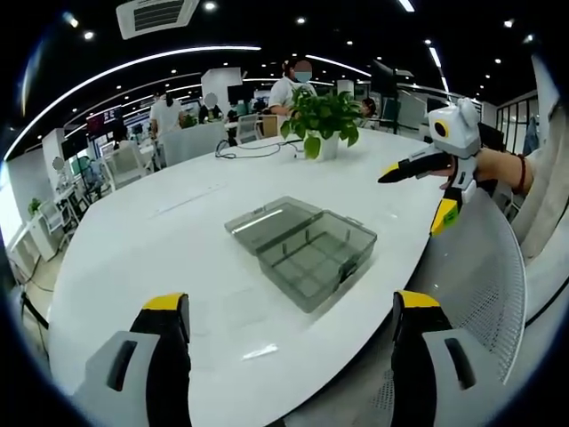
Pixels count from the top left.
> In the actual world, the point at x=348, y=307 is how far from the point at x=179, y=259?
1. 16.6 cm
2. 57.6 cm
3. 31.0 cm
3.
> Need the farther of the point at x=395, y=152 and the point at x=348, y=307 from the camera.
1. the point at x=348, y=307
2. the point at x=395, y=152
2.
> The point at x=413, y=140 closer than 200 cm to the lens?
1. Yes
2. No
1.
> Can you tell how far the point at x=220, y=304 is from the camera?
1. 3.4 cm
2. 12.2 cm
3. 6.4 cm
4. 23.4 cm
4.
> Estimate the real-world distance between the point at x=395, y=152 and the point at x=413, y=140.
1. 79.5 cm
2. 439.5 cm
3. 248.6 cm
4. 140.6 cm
1.
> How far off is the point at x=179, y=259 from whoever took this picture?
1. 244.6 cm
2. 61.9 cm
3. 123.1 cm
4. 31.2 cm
4.
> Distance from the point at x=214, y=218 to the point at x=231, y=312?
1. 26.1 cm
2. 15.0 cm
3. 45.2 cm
1.
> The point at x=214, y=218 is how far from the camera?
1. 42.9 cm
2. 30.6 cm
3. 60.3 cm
1.
